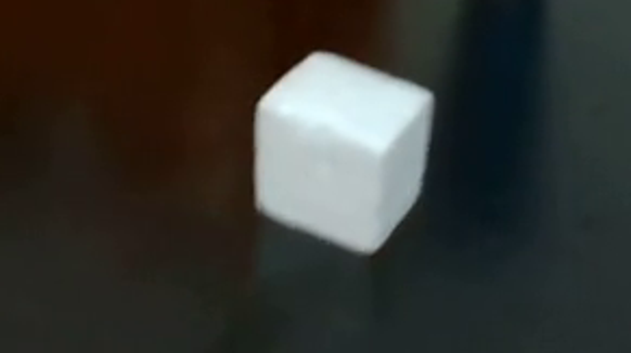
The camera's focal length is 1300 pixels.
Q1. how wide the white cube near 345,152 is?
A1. 4.7 cm

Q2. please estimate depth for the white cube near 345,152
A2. 30.6 cm

